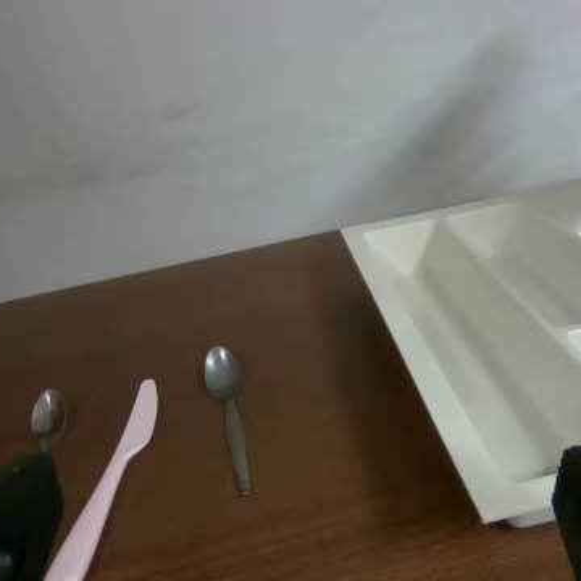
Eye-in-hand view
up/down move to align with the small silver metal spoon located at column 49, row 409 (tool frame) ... 18.5 centimetres down
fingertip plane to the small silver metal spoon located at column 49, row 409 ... 24.8 centimetres
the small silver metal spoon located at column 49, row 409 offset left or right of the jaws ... 20.1 centimetres to the left
